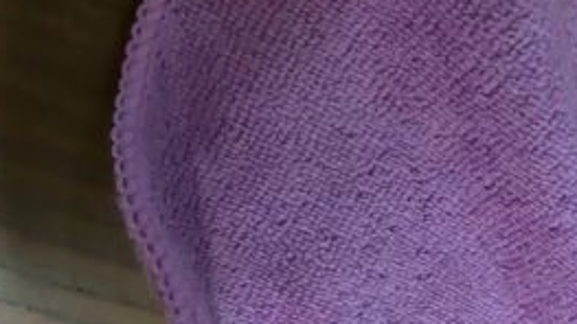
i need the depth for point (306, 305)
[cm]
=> 14.7
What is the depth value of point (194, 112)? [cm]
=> 12.8
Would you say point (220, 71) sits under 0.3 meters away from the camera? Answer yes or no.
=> Yes.
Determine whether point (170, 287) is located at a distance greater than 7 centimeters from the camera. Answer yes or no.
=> Yes.
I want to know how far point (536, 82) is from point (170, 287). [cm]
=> 7.8
